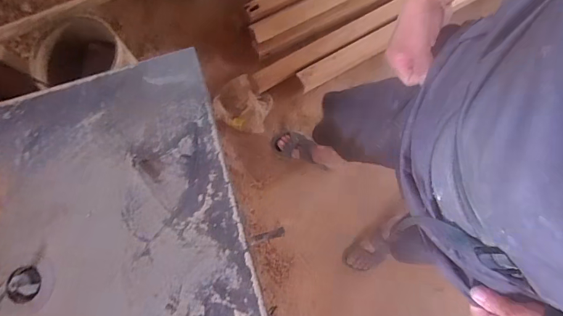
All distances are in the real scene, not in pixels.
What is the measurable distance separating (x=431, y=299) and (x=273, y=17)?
1192 mm

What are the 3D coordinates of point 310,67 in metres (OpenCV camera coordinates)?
(0.115, -0.364, 1.418)

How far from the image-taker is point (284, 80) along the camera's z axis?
4.696 ft

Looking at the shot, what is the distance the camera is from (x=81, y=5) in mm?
1096

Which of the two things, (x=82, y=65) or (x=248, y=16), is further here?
(x=248, y=16)

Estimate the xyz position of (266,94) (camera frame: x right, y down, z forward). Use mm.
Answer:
(-61, -258, 1433)

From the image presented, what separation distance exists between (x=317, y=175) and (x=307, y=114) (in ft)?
0.809

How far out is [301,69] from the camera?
1.435m

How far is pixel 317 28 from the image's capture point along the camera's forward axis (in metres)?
1.483

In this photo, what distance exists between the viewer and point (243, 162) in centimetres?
137.3

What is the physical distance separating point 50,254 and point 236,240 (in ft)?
0.957

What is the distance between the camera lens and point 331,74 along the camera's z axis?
1.439 metres

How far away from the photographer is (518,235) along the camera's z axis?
11.65 inches

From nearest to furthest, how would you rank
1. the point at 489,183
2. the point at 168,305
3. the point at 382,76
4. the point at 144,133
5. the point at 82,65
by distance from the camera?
1. the point at 489,183
2. the point at 168,305
3. the point at 144,133
4. the point at 82,65
5. the point at 382,76

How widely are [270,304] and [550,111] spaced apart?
116.5cm

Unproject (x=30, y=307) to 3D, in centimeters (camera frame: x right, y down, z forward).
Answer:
(-37.9, 22.5, 52.6)

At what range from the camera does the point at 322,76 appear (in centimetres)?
143.2

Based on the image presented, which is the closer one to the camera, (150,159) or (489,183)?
(489,183)

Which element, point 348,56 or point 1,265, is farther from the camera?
point 348,56

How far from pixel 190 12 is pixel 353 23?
27.33 inches

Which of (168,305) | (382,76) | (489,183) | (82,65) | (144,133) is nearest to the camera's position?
(489,183)

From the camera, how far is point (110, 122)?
0.587 m

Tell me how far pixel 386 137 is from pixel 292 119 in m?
0.802
